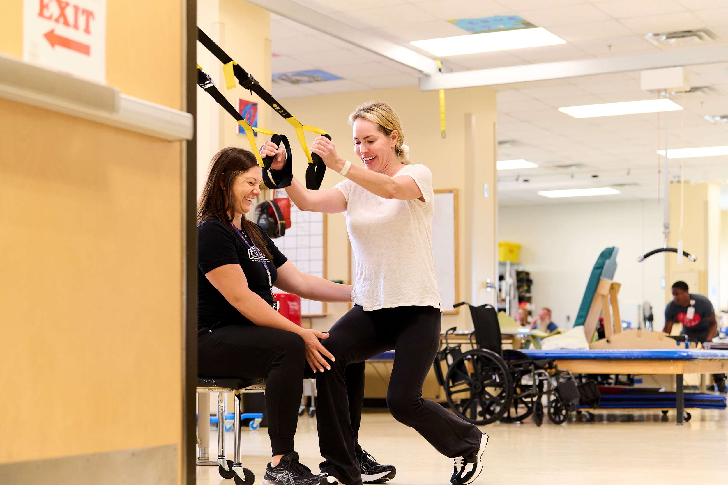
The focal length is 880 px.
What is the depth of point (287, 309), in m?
6.61
